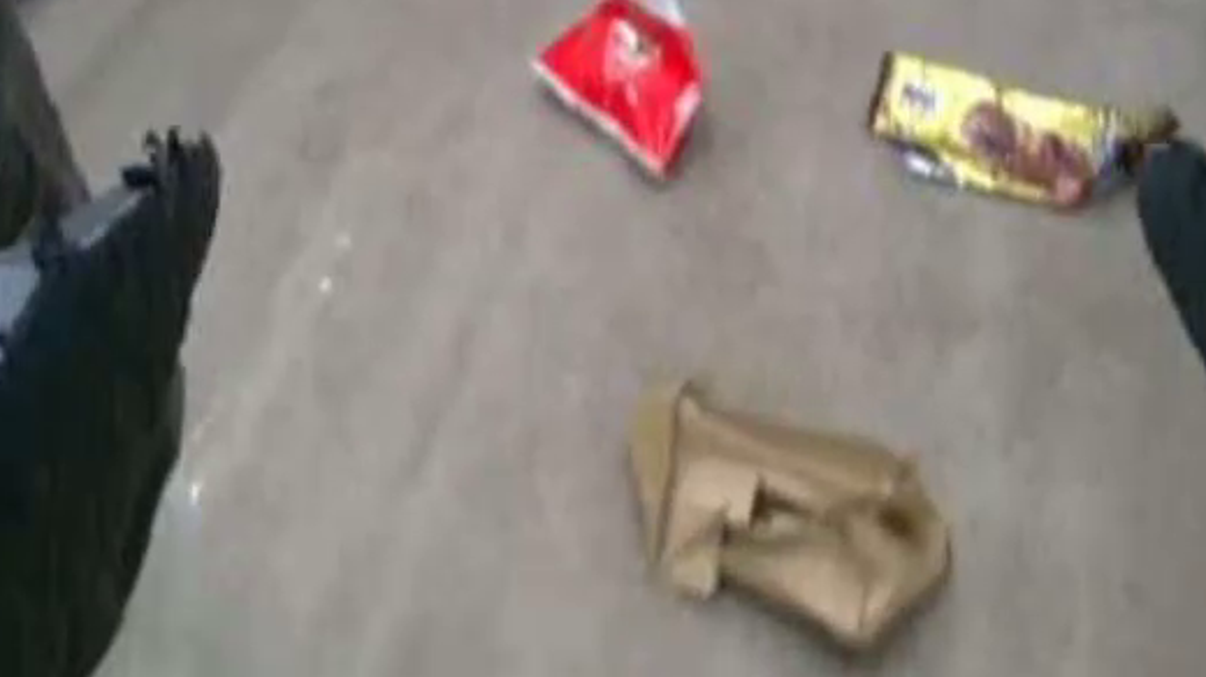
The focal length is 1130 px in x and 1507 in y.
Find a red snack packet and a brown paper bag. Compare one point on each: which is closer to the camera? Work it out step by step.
Red snack packet: at (618, 68), depth ≈ 87.7 cm
Brown paper bag: at (812, 520), depth ≈ 57.6 cm
Depths: 57.6 < 87.7
Answer: brown paper bag
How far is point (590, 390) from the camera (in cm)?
71.7
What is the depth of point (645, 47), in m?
0.87
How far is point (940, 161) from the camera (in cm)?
79.5
